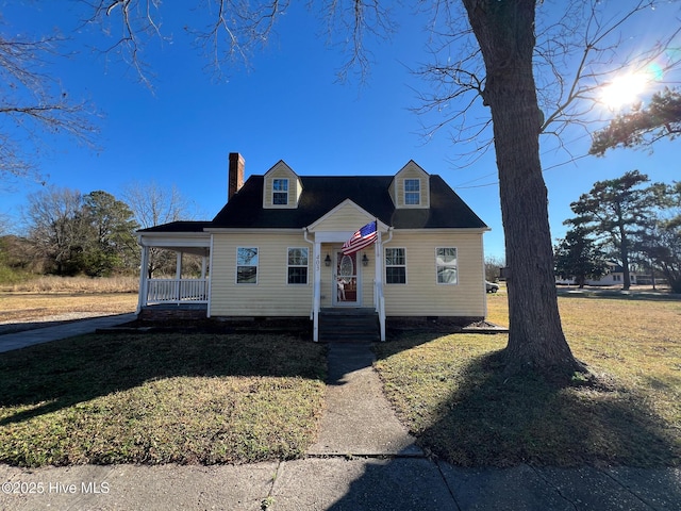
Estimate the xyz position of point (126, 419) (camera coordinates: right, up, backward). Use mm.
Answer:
(-2607, -1999, -3699)

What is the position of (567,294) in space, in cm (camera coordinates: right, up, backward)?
(2236, -382, -2995)

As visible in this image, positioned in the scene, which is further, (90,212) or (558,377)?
(90,212)

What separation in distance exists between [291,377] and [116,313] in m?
14.3

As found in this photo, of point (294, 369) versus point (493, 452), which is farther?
point (294, 369)

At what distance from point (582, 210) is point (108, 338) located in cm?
4630

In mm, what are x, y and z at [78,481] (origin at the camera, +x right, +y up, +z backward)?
(-2327, -2006, -2699)

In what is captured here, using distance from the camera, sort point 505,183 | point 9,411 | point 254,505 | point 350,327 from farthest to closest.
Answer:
point 350,327 > point 505,183 > point 9,411 > point 254,505

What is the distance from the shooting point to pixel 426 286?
35.2ft

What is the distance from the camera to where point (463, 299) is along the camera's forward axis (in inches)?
421

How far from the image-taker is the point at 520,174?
559 cm

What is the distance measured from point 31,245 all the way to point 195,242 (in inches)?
1597

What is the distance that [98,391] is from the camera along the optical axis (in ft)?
15.3

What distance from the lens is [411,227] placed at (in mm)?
10836

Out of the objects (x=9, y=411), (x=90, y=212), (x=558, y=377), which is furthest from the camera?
(x=90, y=212)

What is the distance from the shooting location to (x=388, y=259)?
10922 millimetres

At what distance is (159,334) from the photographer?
372 inches

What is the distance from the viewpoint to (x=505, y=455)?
120 inches

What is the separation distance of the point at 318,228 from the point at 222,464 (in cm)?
771

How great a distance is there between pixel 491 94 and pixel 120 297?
30.1m

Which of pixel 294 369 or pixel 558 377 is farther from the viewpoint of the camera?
pixel 294 369

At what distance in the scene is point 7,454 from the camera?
9.91 ft

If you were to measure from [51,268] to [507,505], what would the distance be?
50247 millimetres
